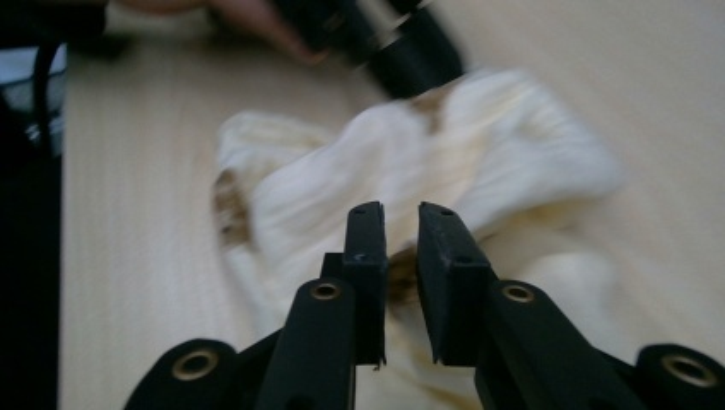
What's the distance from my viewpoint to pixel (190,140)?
Somewhere near 20.2 cm.
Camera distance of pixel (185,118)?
I'd say 21.2 cm.
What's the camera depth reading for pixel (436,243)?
Maybe 8.0 cm.
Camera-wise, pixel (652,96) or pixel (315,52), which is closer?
Pixel (315,52) is closest.
